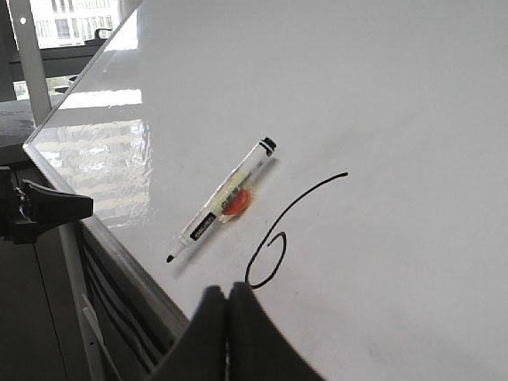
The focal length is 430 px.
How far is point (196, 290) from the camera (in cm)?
36.4
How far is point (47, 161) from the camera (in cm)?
79.2
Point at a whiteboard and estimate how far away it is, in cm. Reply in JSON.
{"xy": [382, 89], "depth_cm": 34.8}
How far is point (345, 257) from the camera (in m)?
0.29
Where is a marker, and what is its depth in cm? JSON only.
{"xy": [264, 148], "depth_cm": 38.8}
